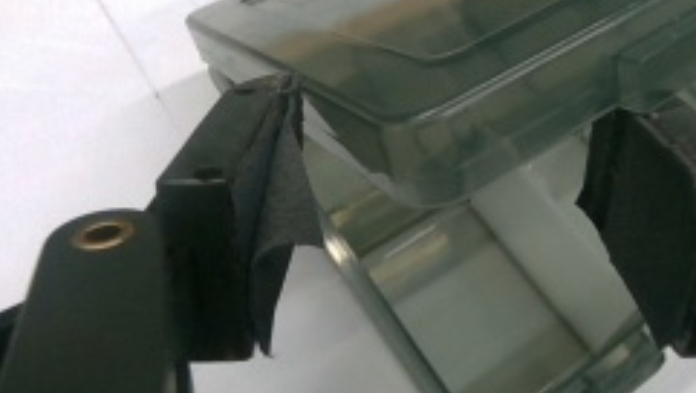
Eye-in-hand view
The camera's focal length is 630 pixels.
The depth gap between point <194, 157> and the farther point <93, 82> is 146 mm.
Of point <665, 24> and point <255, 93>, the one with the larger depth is point <665, 24>.
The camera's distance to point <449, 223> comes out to 194 mm.
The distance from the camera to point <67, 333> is 65 mm.
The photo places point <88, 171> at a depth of 214 mm.
